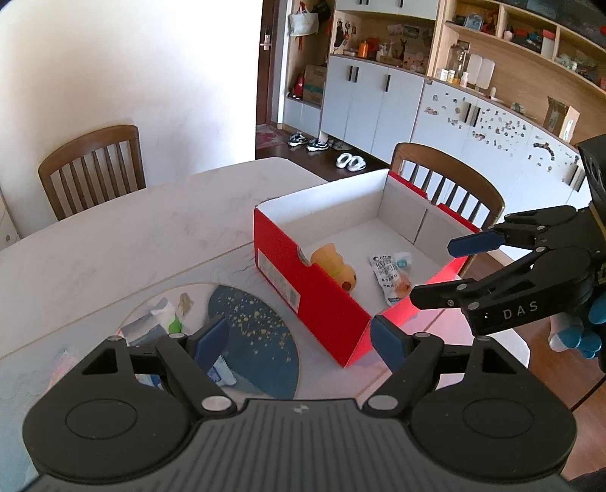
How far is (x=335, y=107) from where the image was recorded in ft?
7.808

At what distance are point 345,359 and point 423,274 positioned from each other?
229 mm

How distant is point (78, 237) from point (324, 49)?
9.269ft

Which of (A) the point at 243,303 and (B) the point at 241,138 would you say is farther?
(B) the point at 241,138

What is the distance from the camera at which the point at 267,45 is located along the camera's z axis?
2.499m

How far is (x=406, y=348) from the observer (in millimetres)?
98

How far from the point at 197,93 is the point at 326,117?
1732mm

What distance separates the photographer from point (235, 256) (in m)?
0.444

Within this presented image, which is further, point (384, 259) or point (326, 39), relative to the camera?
point (326, 39)

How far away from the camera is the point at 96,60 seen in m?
0.667

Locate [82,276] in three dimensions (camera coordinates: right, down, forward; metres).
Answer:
(-0.363, 0.042, 0.367)

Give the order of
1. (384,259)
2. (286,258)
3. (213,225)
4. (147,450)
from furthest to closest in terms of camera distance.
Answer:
(213,225) → (384,259) → (286,258) → (147,450)

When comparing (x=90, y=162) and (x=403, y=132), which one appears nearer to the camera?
(x=90, y=162)

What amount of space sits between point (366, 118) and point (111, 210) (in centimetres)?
219.5

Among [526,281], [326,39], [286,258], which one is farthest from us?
[326,39]

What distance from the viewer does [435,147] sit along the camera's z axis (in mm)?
1789

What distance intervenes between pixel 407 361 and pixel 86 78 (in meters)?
1.257

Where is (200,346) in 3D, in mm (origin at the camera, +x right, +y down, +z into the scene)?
(-40, 38, 104)

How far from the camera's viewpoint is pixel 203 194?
568 mm

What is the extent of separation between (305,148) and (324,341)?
2662 millimetres

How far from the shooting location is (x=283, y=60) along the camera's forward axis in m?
2.553

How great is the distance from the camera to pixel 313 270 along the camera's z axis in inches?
11.65

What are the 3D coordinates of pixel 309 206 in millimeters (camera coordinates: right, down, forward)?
(13, -68, 422)
